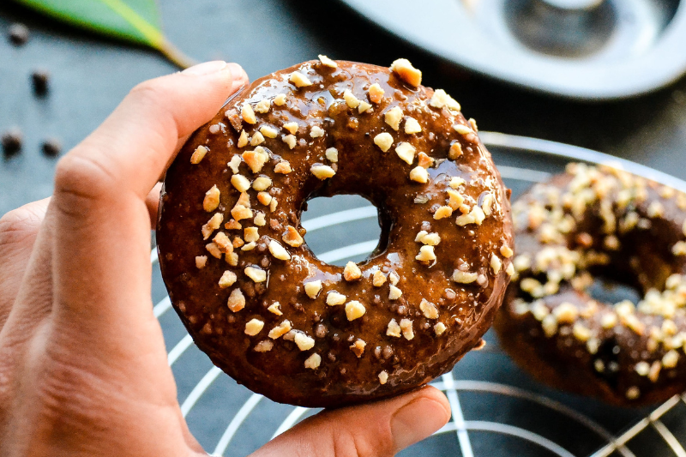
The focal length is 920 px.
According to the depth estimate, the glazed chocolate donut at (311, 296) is 21.4 cm from the camera.
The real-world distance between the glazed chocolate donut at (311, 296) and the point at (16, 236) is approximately 8.5 cm.
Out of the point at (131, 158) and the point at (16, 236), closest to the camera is the point at (131, 158).
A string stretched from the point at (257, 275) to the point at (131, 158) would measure 4.0 cm.
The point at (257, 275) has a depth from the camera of 21.2 cm.
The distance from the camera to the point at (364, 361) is 21.4 cm.
